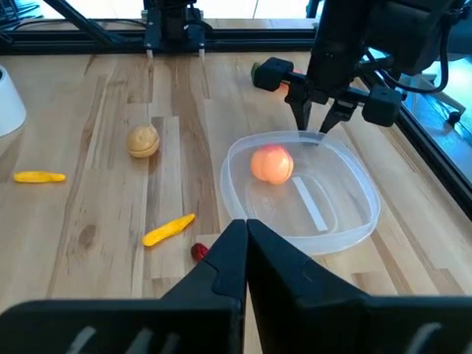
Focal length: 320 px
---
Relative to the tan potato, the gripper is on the right.
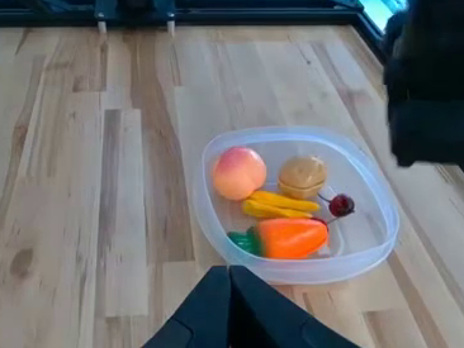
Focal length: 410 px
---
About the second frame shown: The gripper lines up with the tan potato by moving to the right.
